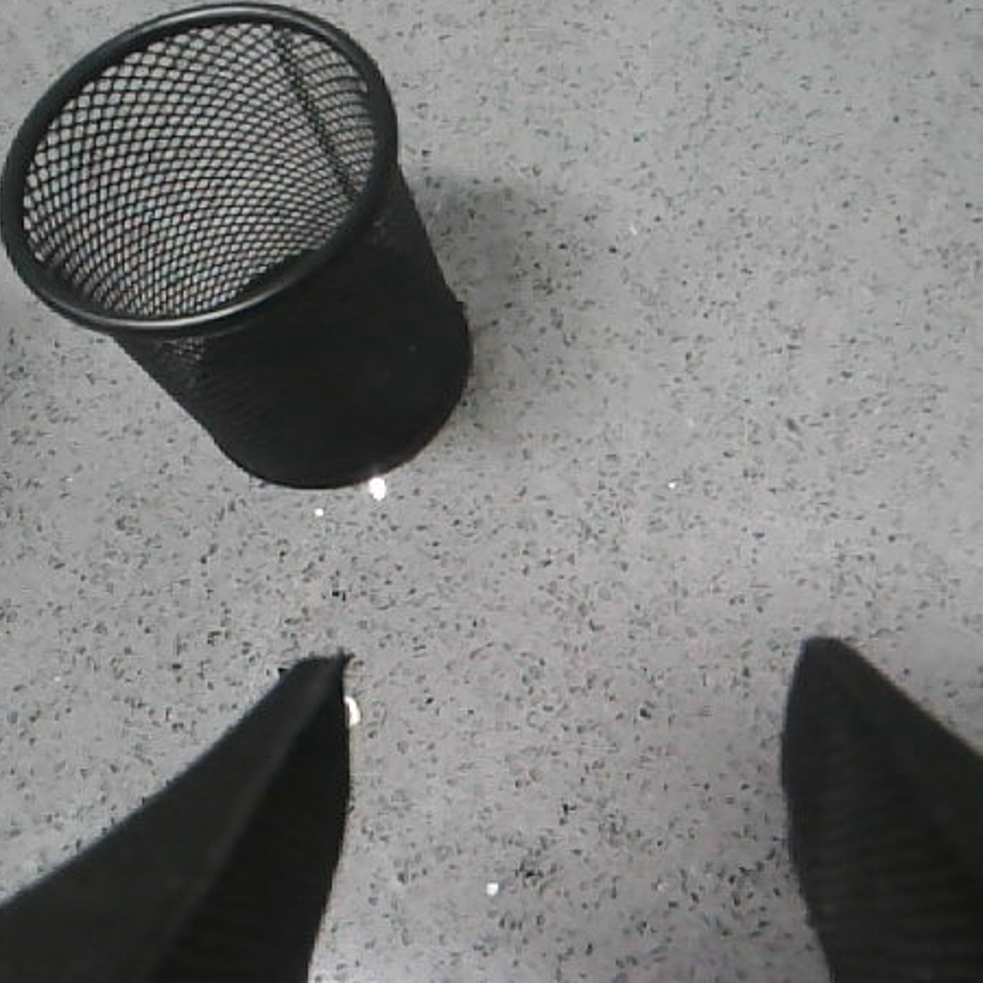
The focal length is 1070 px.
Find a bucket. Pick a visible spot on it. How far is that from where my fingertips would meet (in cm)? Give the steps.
Where the fingertips would meet: at (578, 726), depth: about 11.7 cm
Bucket: at (237, 263), depth: about 32.2 cm
Ahead = object depth - fingertip depth = 32.2 - 11.7 = 20.5 cm
Right of the fingertips: about -10.1 cm
Down from the fingertips: about -8.4 cm
Total distance = sqrt(ahead^2 + right^2 + down^2) = sqrt(20.5^2 + (-10.1)^2 + (-8.4)^2) = 24.3 cm
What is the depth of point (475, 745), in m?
0.271
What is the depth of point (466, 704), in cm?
27.6
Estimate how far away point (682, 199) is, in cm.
33.3
